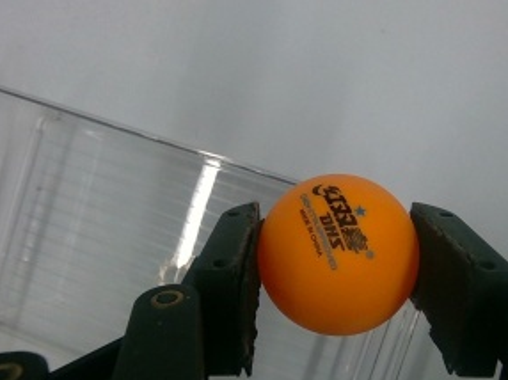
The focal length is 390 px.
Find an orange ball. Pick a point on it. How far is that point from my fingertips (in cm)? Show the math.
Where the fingertips would meet: pixel (334, 235), depth ≈ 11.4 cm
Orange ball: pixel (336, 247), depth ≈ 6.9 cm
Forward = object depth - fingertip depth = 6.9 - 11.4 = -4.5 cm
Right of the fingertips ≈ -0.3 cm
Down from the fingertips ≈ -0.1 cm
Total distance = √(forward² + right² + down²) = √((-4.5)² + (-0.3)² + (-0.1)²) = 4.5 cm
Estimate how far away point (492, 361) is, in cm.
7.2
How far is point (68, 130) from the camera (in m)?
0.26
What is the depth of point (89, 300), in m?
0.26
